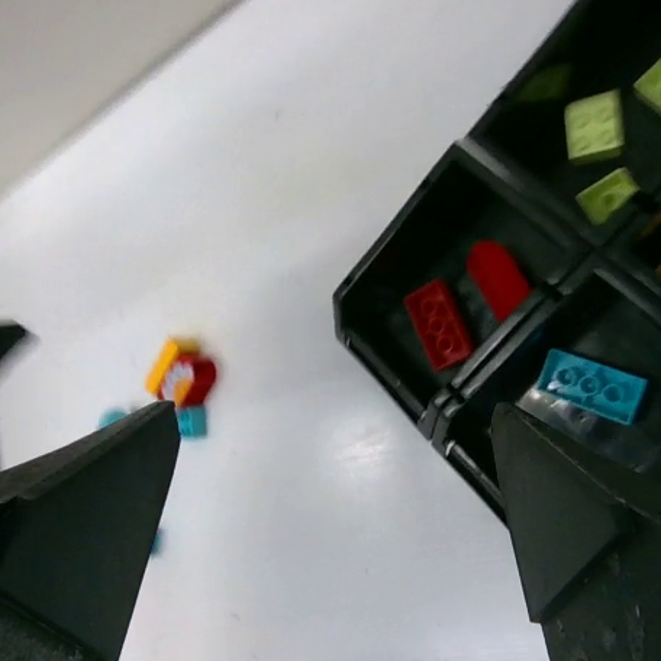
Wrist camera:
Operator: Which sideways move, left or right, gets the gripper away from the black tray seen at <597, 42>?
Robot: left
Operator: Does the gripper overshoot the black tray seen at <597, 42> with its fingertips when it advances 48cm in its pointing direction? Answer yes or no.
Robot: yes
